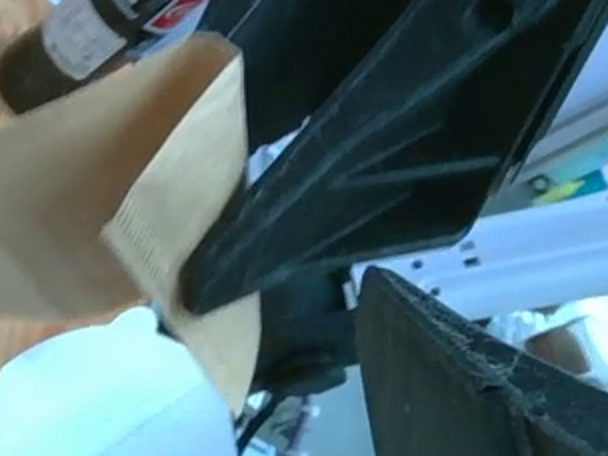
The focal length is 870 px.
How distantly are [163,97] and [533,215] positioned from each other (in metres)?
0.398

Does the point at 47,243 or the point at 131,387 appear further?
the point at 131,387

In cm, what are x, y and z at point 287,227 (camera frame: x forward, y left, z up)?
(17.6, 0.4, 0.0)

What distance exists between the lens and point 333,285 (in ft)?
1.664

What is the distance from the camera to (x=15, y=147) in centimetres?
14.6

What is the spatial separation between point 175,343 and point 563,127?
0.578 meters

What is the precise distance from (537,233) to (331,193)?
14.02 inches

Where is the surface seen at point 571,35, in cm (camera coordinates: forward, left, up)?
(18.2, -5.3, 3.9)

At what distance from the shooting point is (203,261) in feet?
0.550

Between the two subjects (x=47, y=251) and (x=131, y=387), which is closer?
(x=47, y=251)

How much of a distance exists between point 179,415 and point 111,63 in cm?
31.6

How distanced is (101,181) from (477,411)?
0.086 metres

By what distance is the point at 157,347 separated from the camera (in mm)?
303

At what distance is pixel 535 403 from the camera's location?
9.3cm

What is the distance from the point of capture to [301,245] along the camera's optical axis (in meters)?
0.185

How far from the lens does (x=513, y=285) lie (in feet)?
1.669

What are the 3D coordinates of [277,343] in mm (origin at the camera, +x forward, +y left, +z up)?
(508, 18, -66)

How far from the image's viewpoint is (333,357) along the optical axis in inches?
20.22

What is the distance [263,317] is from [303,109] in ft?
0.934

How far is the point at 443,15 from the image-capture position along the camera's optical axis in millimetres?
171
